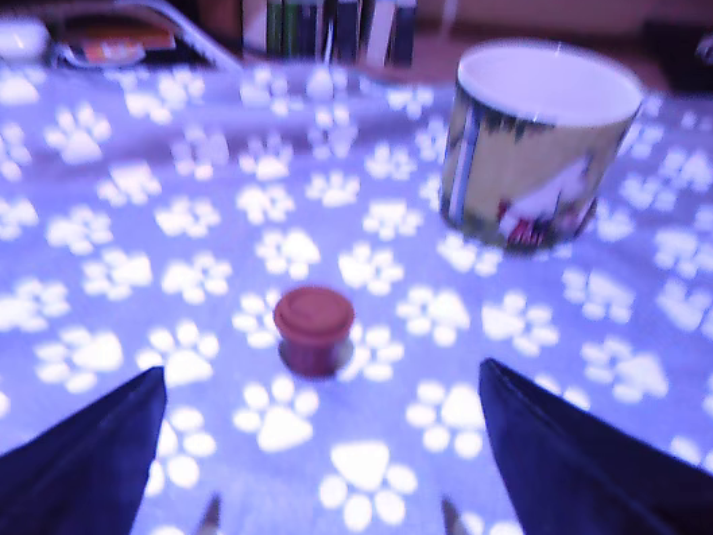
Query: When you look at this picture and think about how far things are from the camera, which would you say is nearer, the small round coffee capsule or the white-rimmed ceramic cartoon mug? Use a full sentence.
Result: The small round coffee capsule and the white-rimmed ceramic cartoon mug differ in depth, and the closer of them is the small round coffee capsule.
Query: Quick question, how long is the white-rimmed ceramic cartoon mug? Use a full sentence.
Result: Measured end to end, the white-rimmed ceramic cartoon mug is approximately 110 mm.
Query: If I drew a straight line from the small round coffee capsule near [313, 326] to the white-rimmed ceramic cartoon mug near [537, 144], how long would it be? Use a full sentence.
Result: The direct distance between the small round coffee capsule and the white-rimmed ceramic cartoon mug works out to 130 mm.
